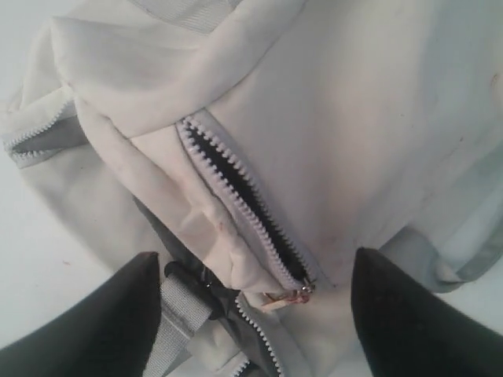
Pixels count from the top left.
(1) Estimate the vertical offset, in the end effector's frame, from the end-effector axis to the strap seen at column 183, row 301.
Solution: 9.2 centimeters down
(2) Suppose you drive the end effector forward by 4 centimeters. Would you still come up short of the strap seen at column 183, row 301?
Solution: yes
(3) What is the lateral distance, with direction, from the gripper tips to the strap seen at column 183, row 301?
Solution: 4.4 centimeters to the left
